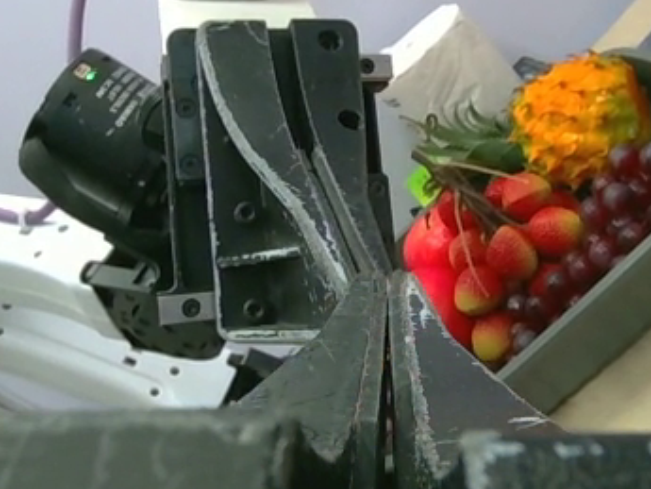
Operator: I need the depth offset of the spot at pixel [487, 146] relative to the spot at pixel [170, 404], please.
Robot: 10.3 cm farther.
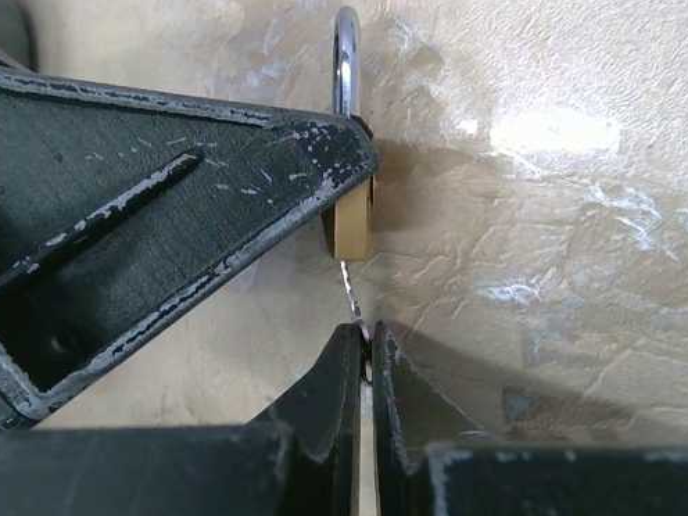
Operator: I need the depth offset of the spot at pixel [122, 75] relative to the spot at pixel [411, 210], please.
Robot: 10.5 cm farther.
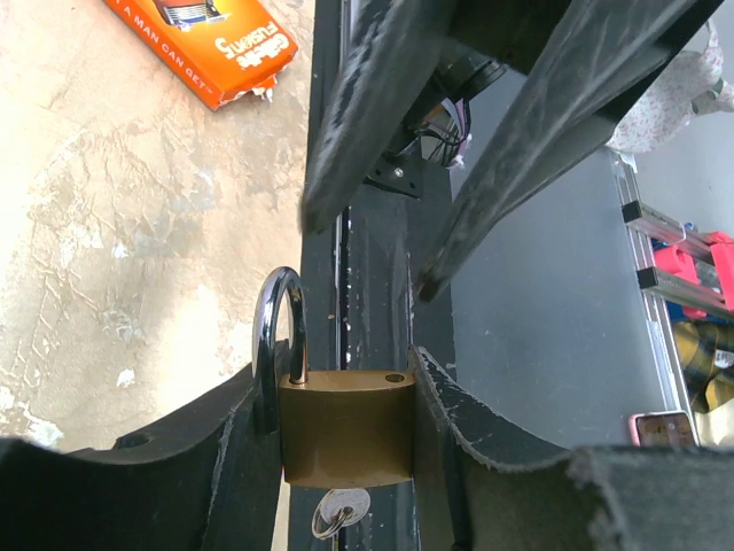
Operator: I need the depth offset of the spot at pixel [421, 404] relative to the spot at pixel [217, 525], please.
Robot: 2.6 cm farther.
